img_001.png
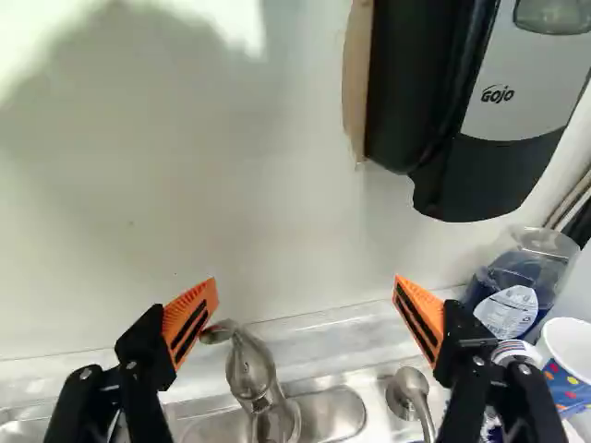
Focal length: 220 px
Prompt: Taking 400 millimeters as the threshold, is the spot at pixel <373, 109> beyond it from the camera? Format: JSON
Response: {"value": false}

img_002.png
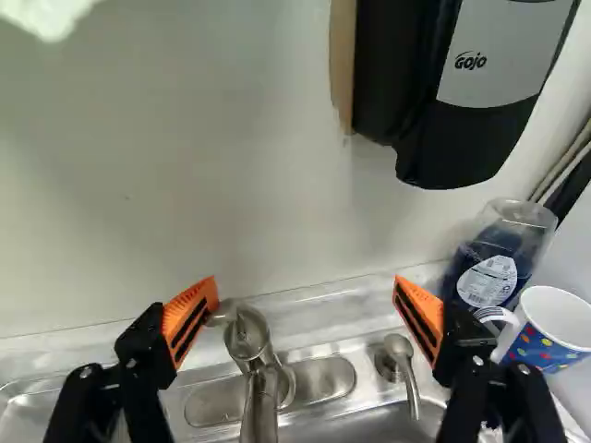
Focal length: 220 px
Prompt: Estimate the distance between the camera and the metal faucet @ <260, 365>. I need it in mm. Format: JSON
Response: {"value_mm": 248}

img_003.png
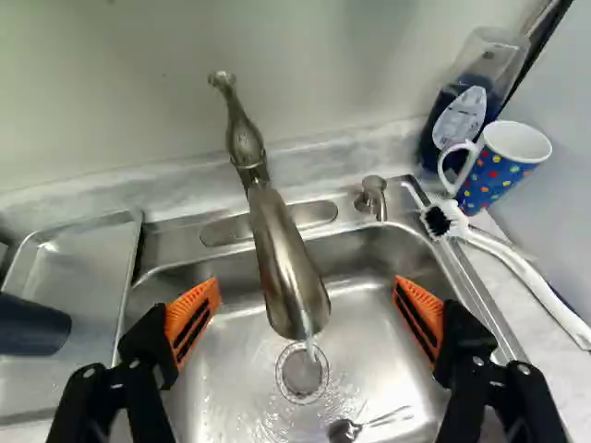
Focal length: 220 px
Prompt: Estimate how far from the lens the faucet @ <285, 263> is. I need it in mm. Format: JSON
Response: {"value_mm": 163}

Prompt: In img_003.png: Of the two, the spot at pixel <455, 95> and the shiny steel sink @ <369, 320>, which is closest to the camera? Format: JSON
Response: {"value": "spot at pixel <455, 95>"}

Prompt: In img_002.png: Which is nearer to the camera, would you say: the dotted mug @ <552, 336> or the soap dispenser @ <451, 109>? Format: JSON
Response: {"value": "soap dispenser"}

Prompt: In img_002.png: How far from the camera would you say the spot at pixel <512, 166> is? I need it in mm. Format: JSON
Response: {"value_mm": 305}

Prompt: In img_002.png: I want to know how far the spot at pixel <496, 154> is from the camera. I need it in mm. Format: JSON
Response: {"value_mm": 165}

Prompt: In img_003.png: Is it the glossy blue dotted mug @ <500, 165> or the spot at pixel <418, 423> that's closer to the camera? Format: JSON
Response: {"value": "glossy blue dotted mug @ <500, 165>"}

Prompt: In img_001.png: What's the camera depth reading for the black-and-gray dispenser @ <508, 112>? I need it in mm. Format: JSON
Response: {"value_mm": 124}

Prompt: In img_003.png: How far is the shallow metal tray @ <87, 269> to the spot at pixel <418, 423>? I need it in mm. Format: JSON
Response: {"value_mm": 675}

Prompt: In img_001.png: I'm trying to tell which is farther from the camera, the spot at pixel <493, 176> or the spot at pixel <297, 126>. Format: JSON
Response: {"value": "spot at pixel <297, 126>"}

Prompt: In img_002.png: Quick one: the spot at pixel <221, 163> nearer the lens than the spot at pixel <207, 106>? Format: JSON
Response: {"value": false}

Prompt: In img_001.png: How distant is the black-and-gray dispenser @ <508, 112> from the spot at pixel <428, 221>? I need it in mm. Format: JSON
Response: {"value_mm": 187}

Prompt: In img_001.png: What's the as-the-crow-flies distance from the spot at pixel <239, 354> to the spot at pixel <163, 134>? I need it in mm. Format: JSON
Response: {"value_mm": 213}

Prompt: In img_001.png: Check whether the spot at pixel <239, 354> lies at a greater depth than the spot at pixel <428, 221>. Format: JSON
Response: {"value": false}

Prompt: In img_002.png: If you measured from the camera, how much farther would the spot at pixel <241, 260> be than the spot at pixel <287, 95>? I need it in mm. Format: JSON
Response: {"value_mm": 115}

